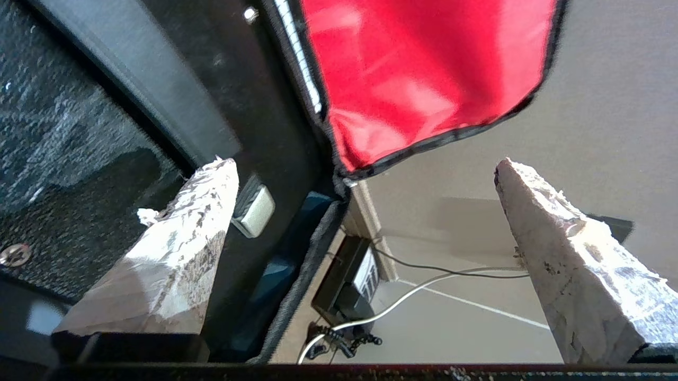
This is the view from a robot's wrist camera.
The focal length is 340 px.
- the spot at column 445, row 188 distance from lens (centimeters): 47.3
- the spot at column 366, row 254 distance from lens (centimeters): 67.4
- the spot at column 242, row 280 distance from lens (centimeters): 23.4
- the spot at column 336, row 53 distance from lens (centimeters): 24.5
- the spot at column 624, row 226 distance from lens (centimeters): 37.7
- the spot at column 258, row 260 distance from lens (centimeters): 24.2
